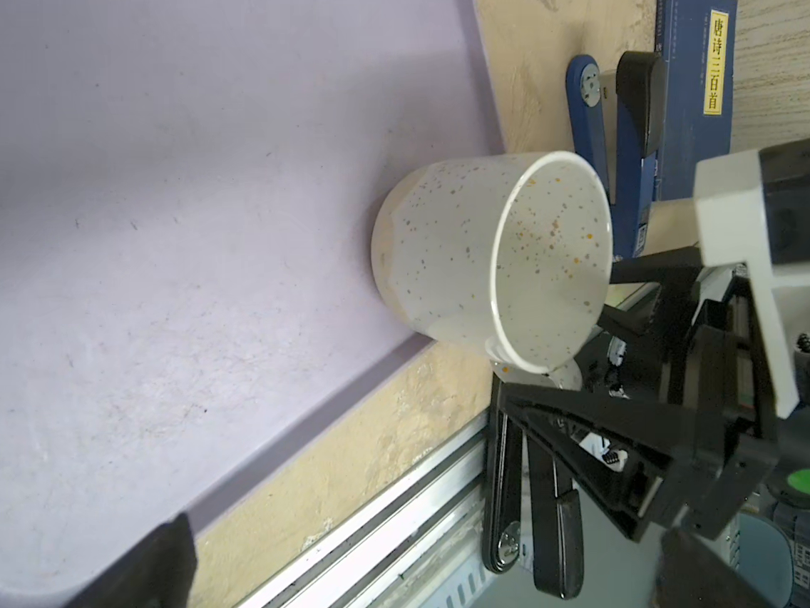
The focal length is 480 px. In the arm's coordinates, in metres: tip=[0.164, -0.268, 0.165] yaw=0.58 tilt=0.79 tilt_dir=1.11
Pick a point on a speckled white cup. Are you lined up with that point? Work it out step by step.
Speckled white cup: at (490, 246)
Going straight down, the gripper lands at: (202, 381)
Offset right in the picture: about 0.080 m
Offset up in the picture: about 0.054 m
Picture right, in the arm's axes = (cos(yaw), sin(yaw)) = (cos(0.58), sin(0.58)) = (0.836, 0.548)
Picture up, in the arm's axes = (-sin(yaw), cos(yaw)) = (-0.548, 0.836)
Move = offset right * picture right + offset up * picture up = 0.080 * (0.836, 0.548) + 0.054 * (-0.548, 0.836) = (0.037, 0.089) m
Target = tip + move = (0.164, -0.268) + (0.037, 0.089) = (0.201, -0.179) m
Distance to move = sqrt(0.037^2 + 0.089^2) = 0.096 m
Lined up (within 0.02 m)? 0.096 >= 0.02, so no
